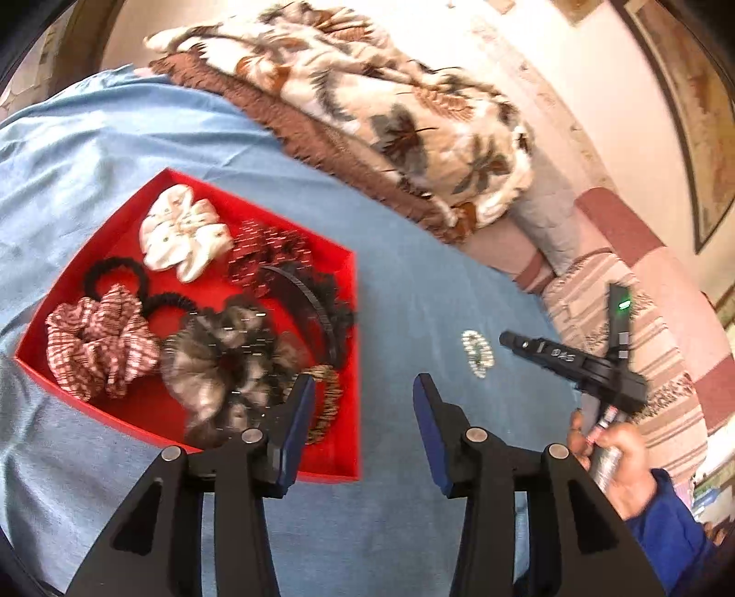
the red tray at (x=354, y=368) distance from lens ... 22 cm.
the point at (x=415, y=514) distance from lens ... 19 cm.
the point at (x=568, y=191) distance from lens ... 71 cm.
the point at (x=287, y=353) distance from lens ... 19 cm.
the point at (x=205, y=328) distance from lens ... 15 cm.
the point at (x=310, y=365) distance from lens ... 23 cm.
